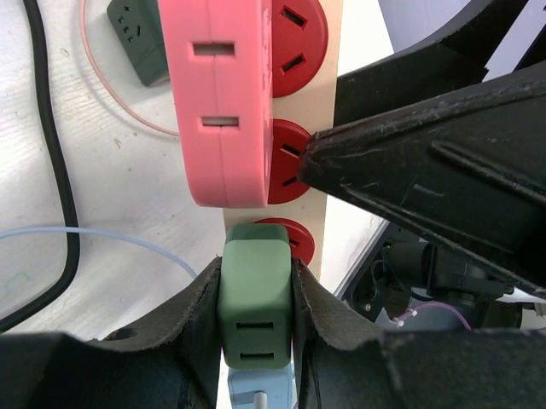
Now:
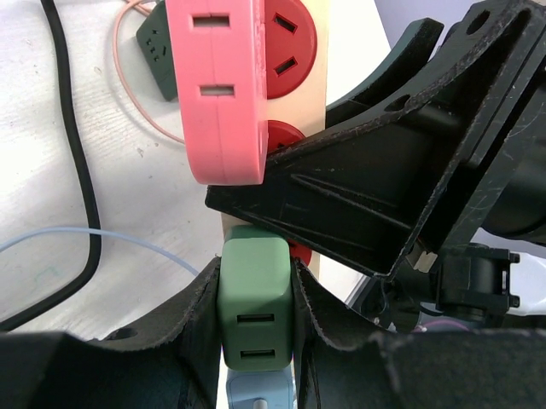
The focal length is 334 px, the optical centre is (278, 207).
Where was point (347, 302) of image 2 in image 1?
[339, 289]
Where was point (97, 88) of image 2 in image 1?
[65, 72]
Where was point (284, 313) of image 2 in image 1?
moved
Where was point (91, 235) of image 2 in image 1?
[68, 234]
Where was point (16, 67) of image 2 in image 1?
out of view
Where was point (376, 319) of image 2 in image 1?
[368, 306]
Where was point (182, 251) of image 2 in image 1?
[167, 247]
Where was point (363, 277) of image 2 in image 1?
[356, 263]
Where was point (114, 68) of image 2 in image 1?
[84, 50]
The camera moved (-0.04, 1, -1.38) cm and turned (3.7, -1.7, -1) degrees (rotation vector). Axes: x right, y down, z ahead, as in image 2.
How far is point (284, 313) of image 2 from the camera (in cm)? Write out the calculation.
Match in image 1: it moved, so can't triangulate
Depth by eye ~ 11.3 cm
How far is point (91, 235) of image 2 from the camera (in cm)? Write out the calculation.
Match in image 1: (68, 234)
Lens distortion: small
With the camera's turn undone = (68, 234) rotated by (-3.7, 1.7, 1) degrees = (80, 252)
Disparity in y = 252 - 235 = 17 px
Pixels from centre = 252 - 207 = 45 px
Depth = (focal length * move down - pixels from centre * move ahead) / disparity = (334 * 1 - 45 * (-1.38)) / 17 = (334 - (-62.1)) / 17 = 396.1 / 17 = 23.3 cm
